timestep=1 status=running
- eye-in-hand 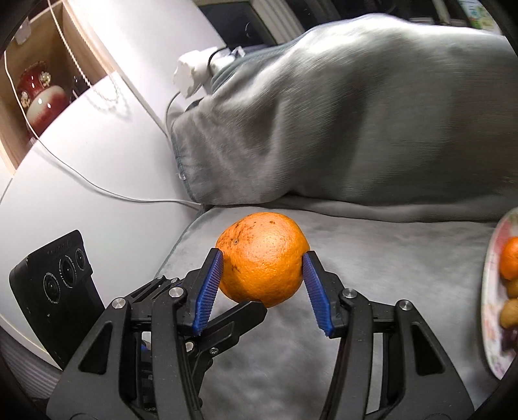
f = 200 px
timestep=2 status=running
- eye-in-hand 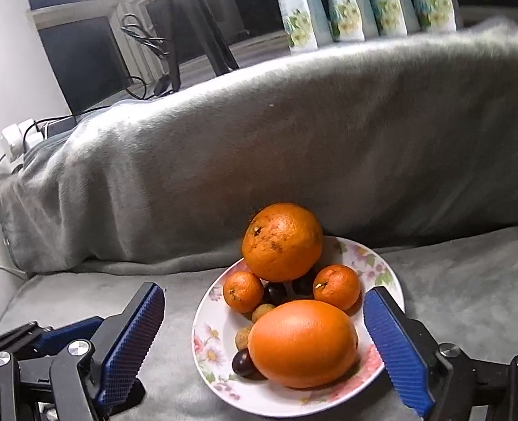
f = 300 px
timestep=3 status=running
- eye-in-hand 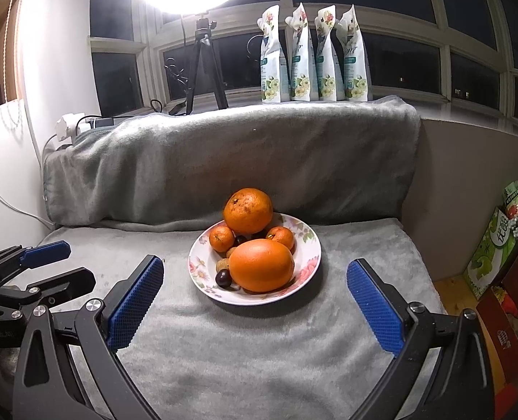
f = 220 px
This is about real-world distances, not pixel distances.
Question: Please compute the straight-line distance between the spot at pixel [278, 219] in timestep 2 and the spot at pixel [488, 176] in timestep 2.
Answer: 201 mm.

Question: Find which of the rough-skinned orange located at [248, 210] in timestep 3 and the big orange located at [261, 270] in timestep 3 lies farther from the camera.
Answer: The rough-skinned orange.

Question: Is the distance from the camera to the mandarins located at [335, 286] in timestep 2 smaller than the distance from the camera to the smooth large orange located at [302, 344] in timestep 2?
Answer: No.

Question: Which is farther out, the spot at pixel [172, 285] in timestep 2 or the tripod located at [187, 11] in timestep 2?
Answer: The spot at pixel [172, 285] in timestep 2.

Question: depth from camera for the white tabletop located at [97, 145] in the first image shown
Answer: 272 mm.

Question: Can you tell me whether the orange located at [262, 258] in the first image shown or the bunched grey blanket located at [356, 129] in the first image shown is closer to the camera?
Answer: The orange.

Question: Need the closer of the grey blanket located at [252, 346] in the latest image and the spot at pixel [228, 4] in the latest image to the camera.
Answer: The grey blanket located at [252, 346] in the latest image.

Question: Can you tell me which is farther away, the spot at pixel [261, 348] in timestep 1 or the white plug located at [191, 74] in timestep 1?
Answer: The white plug located at [191, 74] in timestep 1.

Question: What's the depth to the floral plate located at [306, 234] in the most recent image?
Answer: 313 mm.

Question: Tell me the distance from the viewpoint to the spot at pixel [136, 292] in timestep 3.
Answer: 82 mm.

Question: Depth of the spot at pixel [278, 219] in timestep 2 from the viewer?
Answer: 248 mm.

